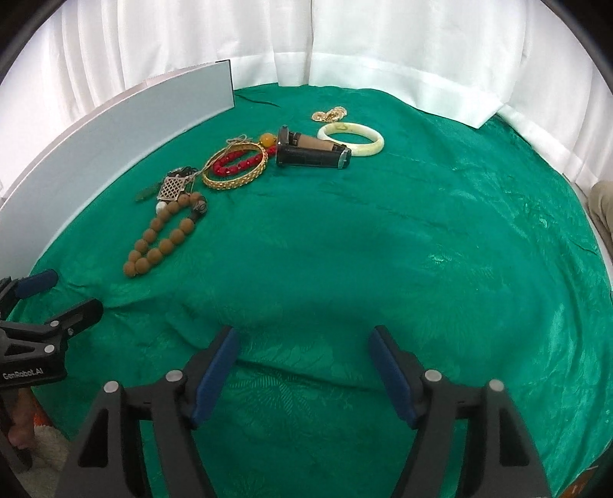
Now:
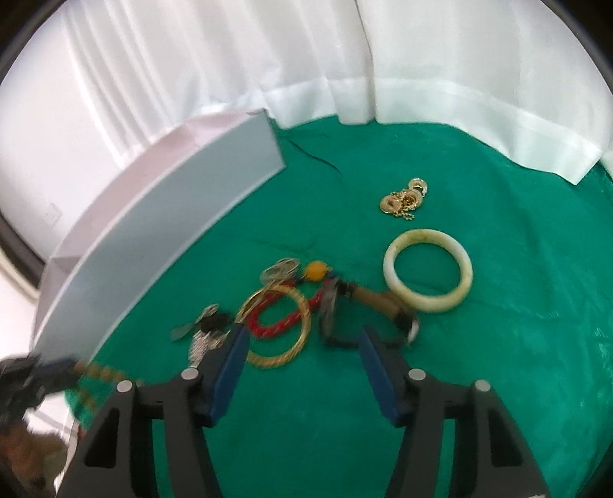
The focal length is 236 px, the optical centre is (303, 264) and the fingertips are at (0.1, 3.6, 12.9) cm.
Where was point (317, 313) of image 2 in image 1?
[271, 156]
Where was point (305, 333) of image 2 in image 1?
[264, 162]
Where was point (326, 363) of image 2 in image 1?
[281, 176]
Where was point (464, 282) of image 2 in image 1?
[377, 141]
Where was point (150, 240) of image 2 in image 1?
[123, 136]
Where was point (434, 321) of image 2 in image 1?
[357, 160]
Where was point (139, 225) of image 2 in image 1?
[112, 125]
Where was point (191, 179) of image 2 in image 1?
[169, 94]
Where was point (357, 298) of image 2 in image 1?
[301, 143]
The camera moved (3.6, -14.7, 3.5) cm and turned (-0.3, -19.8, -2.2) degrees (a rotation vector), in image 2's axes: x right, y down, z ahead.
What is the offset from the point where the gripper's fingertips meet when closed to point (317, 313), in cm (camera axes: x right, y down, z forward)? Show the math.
Same point in image 1: (271, 156)
Lens distortion: too large to triangulate
Depth by eye ≈ 18.0 cm
Right of the camera = (x - centre x) × depth / focal length = (317 - 303) × 18.0 / 236 = 1.1 cm
Down from the camera = (y - centre y) × depth / focal length = (313 - 264) × 18.0 / 236 = 3.7 cm
Offset = (right, down, depth) - fingertips = (1.1, 3.7, 18.0) - (0.1, 3.6, 12.9) = (1.0, 0.1, 5.1) cm
Between the fingers? no
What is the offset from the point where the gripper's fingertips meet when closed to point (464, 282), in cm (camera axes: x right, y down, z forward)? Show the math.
Same point in image 1: (377, 141)
Lens distortion: too large to triangulate
Depth by eye ≈ 14.8 cm
Right of the camera ≈ 12.2 cm
Down from the camera ≈ 1.3 cm
Offset = (right, down, depth) - fingertips = (12.2, 1.3, 14.8) - (0.1, 3.6, 12.9) = (12.1, -2.3, 1.9) cm
Between the fingers? no
